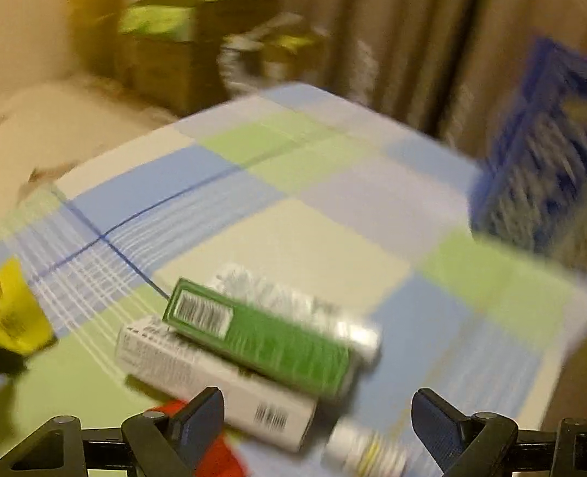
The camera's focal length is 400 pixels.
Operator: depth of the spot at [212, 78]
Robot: 1.178 metres.
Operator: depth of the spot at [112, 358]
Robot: 0.251 metres.
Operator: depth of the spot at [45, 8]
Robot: 1.194 metres.
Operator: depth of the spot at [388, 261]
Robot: 0.364 metres.
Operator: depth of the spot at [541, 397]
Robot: 0.267 metres.
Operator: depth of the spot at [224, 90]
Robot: 1.247 metres.
